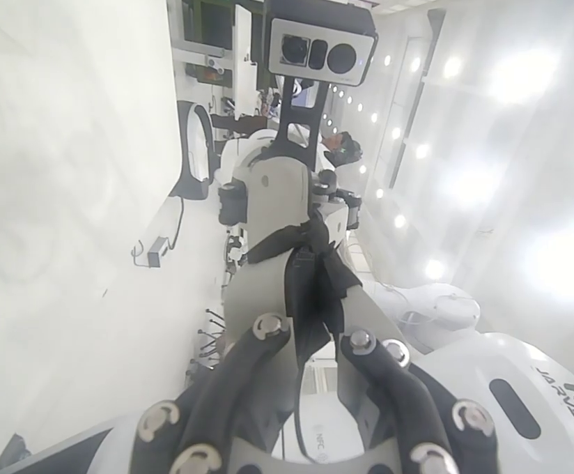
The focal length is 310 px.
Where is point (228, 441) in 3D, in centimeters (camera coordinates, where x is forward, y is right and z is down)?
(6.3, -1.2, 4.3)

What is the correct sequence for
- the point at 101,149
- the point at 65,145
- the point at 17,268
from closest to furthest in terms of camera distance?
the point at 17,268 → the point at 65,145 → the point at 101,149

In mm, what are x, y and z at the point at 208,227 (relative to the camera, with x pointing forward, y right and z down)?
(4429, -1014, -91)

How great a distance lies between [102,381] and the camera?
1.85 meters

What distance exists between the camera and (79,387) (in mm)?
1648

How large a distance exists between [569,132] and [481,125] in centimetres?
124.8

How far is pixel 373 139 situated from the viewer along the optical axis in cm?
698.3

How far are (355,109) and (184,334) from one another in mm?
6174

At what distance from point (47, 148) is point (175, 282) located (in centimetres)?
300.1

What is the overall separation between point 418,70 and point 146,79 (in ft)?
22.44

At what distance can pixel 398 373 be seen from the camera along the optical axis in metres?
0.08

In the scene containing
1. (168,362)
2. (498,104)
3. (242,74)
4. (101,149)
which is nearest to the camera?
(101,149)

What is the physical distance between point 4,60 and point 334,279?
0.29 metres

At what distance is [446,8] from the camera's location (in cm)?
553.0

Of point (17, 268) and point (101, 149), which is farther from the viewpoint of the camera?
point (101, 149)

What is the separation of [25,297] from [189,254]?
3369mm

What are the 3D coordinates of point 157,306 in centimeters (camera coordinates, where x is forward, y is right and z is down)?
(266.9, -103.3, 59.3)

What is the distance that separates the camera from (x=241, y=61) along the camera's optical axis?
88.28 inches

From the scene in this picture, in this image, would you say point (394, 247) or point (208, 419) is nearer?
point (208, 419)

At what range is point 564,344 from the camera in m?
3.65

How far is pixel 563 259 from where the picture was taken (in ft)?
12.26

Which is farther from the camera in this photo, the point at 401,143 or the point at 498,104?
the point at 401,143

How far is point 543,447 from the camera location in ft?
0.89
